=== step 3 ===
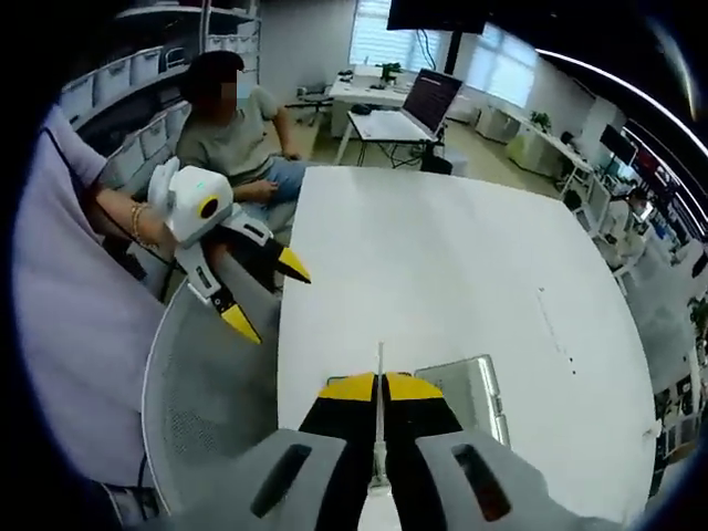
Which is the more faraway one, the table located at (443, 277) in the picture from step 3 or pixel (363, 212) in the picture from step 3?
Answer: It would be pixel (363, 212) in the picture from step 3.
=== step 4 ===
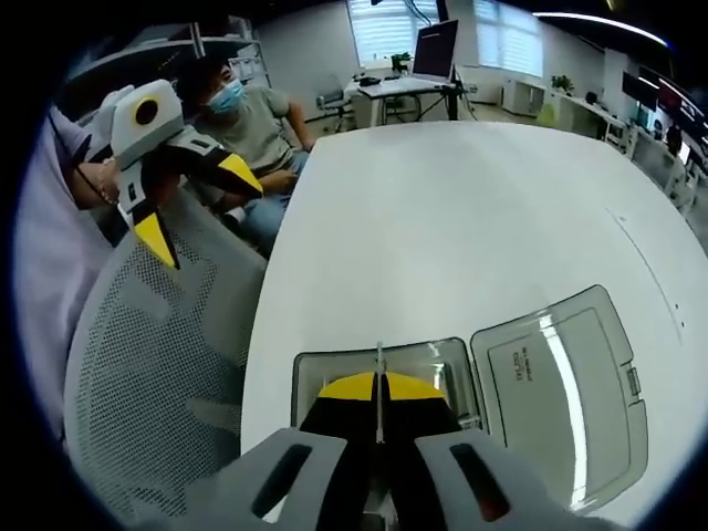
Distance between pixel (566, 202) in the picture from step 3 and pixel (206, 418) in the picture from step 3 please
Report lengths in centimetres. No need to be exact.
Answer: Just about 430 cm.
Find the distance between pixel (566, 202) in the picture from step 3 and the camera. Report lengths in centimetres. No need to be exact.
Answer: 262 cm, roughly.
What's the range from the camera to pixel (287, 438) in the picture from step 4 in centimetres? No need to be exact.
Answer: Close to 6 cm.
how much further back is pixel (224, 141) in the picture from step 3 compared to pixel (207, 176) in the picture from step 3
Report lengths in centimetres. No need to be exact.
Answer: 50 cm farther.
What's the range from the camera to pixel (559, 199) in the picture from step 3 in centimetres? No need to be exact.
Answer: 267 cm.
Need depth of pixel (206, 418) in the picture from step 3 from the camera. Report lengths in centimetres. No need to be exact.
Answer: The depth is 20 cm.
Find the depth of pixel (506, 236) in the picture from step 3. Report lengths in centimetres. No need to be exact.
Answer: I'd say 59 cm.
